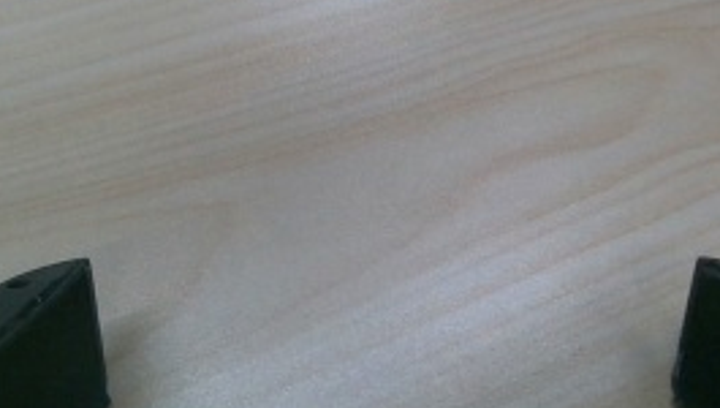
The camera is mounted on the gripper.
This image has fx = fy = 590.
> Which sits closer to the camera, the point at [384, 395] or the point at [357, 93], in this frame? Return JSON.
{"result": "point at [384, 395]"}
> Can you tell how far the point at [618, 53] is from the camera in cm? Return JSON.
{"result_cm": 14.5}
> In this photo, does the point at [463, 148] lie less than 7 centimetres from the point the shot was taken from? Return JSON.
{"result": false}
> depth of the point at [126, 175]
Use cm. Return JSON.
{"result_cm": 11.8}
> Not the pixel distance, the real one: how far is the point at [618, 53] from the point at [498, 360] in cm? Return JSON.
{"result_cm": 8.3}
